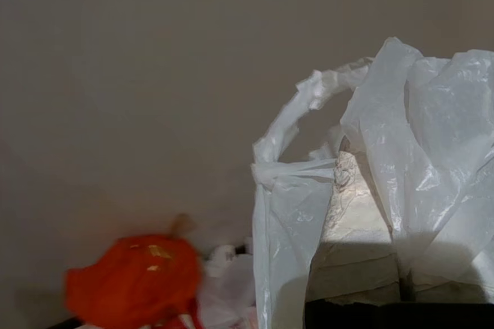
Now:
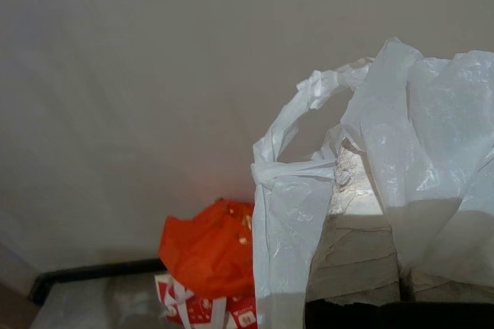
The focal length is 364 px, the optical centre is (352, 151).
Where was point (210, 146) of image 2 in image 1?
[98, 190]
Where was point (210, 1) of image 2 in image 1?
[68, 59]
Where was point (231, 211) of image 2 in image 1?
[134, 246]
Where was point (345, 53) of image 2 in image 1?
[207, 82]
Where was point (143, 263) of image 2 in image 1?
out of view
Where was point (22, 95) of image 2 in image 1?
out of view
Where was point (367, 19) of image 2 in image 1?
[219, 52]
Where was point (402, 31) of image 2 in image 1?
[251, 56]
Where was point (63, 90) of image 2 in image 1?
out of view
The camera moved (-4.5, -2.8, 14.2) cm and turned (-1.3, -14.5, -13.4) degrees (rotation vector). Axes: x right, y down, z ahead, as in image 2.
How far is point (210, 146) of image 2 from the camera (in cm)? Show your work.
Match in image 1: (98, 190)
Lens distortion: small
With the camera's turn undone = (98, 190) rotated by (1.3, 14.5, 13.4) degrees = (215, 135)
Shift in y = 135 - 146 = -11 px
Pixels from centre = 135 - 151 = -16 px
Depth = (focal length × move down - pixels from centre × move ahead) / shift = (364 × (-2.8) - (-16) × 14.2) / (-11) = (-1019.2 - (-227.2)) / (-11) = -792 / (-11) = 72.0 cm
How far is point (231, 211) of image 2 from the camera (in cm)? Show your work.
Match in image 1: (134, 246)
Lens distortion: small
With the camera's turn undone = (134, 246) rotated by (1.3, 14.5, 13.4) degrees = (232, 190)
Shift in y = 190 - 211 = -21 px
Pixels from centre = 190 - 151 = 39 px
Depth = (focal length × move down - pixels from centre × move ahead) / shift = (364 × (-2.8) - 39 × 14.2) / (-21) = (-1019.2 - 553.8) / (-21) = -1573 / (-21) = 74.9 cm
